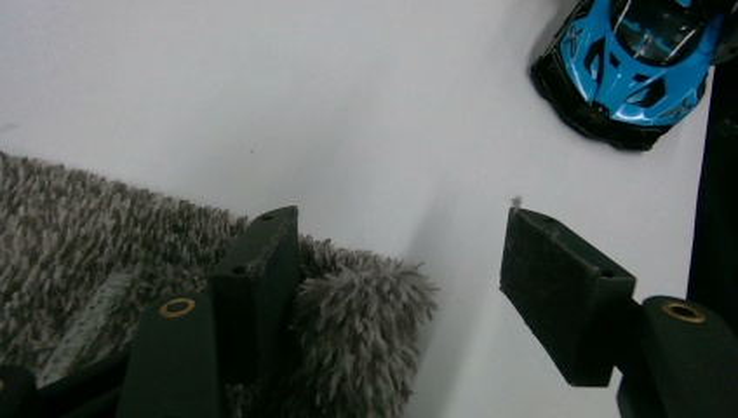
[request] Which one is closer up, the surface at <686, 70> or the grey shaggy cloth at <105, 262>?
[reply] The grey shaggy cloth at <105, 262>.
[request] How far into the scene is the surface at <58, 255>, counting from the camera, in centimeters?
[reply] 10.8 cm.
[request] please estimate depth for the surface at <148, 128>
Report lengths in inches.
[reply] 5.5 in.
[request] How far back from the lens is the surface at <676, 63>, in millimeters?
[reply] 167 mm.
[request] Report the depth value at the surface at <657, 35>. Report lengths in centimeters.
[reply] 16.7 cm.
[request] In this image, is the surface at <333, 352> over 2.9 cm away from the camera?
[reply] Yep.
